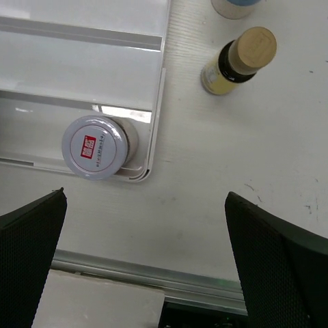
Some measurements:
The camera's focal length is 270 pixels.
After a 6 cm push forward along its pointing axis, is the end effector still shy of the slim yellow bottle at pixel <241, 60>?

yep

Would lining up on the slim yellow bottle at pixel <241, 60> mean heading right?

yep

